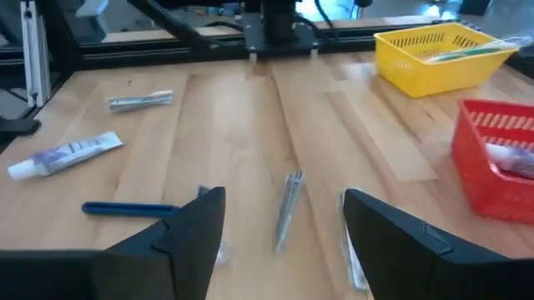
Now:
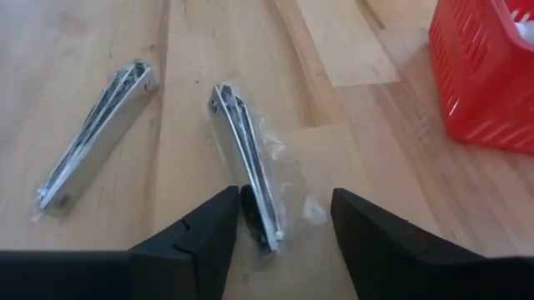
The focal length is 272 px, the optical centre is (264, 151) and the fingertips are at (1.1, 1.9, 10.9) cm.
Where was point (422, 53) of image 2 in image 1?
[447, 159]
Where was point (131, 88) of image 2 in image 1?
[298, 186]
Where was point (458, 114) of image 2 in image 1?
[476, 199]
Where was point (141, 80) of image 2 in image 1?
[301, 181]
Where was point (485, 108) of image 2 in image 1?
[490, 197]
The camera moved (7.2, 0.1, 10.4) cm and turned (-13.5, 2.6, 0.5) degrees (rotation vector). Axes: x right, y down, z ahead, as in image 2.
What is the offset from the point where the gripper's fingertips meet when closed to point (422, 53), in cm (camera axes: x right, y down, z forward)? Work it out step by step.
In image 1: (447, 159)
Lens distortion: small
With the camera's turn undone = (447, 159) rotated by (13.5, -2.6, -0.5) degrees = (433, 93)
Shift in y = 93 - 53 = 40 px
Pixels from centre = 93 - 151 = -58 px
Depth = (focal length * move down - pixels from centre * move ahead) / shift = (272 * 0.1 - (-58) * 10.4) / 40 = (27.2 - (-603.2)) / 40 = 630.4 / 40 = 15.8 cm
Right of the camera = (x - centre x) * depth / focal length = (422 - 264) * 15.8 / 272 = 9.2 cm
Down from the camera = (y - centre y) * depth / focal length = (53 - 151) * 15.8 / 272 = -5.7 cm
Offset = (right, down, depth) - fingertips = (9.2, -5.7, 15.8) - (1.1, 1.9, 10.9) = (8.1, -7.6, 4.9) cm
Between the fingers? no
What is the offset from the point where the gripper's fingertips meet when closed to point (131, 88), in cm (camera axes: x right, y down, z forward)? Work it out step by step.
In image 1: (298, 186)
Lens distortion: small
With the camera's turn undone = (298, 186) rotated by (13.5, -2.6, -0.5) degrees = (285, 121)
Shift in x = 285 - 131 = 154 px
Pixels from centre = 285 - 264 = 21 px
Depth = (focal length * move right - pixels from centre * move ahead) / shift = (272 * 7.2 - 21 * 10.4) / 154 = (1958.4 - 218.4) / 154 = 1740 / 154 = 11.3 cm
Right of the camera = (x - centre x) * depth / focal length = (131 - 264) * 11.3 / 272 = -5.5 cm
Down from the camera = (y - centre y) * depth / focal length = (88 - 151) * 11.3 / 272 = -2.6 cm
Offset = (right, down, depth) - fingertips = (-5.5, -2.6, 11.3) - (1.1, 1.9, 10.9) = (-6.6, -4.5, 0.4) cm
Between the fingers? no
